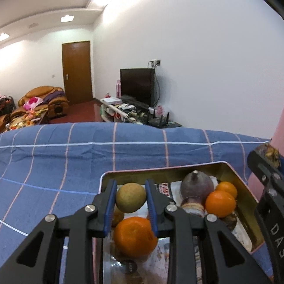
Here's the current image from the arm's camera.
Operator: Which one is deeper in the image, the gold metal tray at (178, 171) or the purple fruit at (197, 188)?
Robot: gold metal tray
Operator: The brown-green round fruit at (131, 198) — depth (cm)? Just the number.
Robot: 9.5
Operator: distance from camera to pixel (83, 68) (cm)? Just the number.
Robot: 341.8
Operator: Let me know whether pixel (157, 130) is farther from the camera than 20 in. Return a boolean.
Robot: false
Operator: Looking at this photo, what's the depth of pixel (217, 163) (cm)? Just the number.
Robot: 19.1
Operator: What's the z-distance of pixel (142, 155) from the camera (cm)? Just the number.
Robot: 22.2
